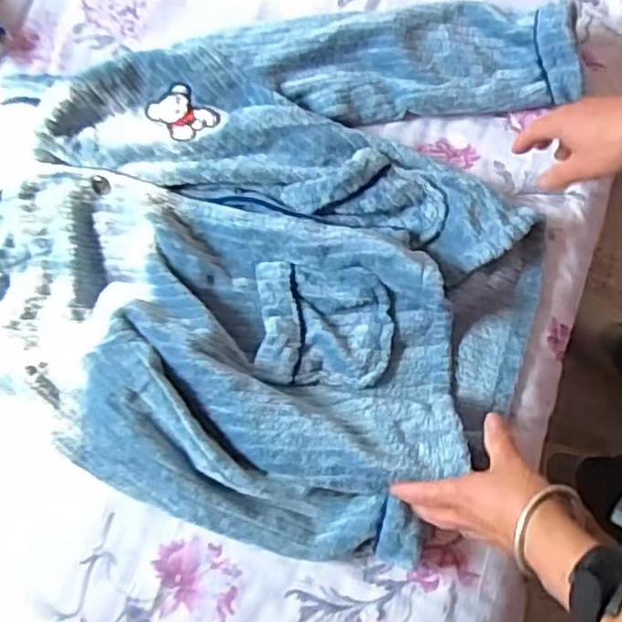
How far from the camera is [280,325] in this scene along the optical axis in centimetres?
66.1

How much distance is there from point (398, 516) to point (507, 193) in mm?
337

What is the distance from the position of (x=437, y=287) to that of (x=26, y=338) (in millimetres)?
392

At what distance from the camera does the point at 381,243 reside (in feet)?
2.10

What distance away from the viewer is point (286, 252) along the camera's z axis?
2.197ft

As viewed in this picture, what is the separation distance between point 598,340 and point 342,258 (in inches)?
24.39

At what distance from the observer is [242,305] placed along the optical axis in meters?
0.69

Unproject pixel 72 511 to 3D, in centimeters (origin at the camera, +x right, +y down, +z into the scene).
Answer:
(-22.1, 18.4, 66.0)

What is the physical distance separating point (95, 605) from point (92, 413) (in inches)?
6.63

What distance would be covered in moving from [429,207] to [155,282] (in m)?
0.28

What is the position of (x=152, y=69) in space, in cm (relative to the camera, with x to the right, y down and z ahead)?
(-16.9, -25.8, 70.7)

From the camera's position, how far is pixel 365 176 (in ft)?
2.18

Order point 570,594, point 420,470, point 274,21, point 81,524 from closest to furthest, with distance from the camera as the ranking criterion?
1. point 570,594
2. point 420,470
3. point 81,524
4. point 274,21

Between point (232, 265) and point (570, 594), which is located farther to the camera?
point (232, 265)

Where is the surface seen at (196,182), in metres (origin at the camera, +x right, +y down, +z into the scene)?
(-0.117, -0.132, 0.690)

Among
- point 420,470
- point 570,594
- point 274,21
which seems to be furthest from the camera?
point 274,21

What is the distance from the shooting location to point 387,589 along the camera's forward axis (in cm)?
63.9

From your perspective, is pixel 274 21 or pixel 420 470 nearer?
pixel 420 470

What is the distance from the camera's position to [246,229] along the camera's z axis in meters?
0.68

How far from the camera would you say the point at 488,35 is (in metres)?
0.72

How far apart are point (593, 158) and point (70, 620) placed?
23.22 inches

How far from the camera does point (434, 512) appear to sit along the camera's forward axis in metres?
0.57

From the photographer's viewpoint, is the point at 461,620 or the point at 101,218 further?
the point at 101,218
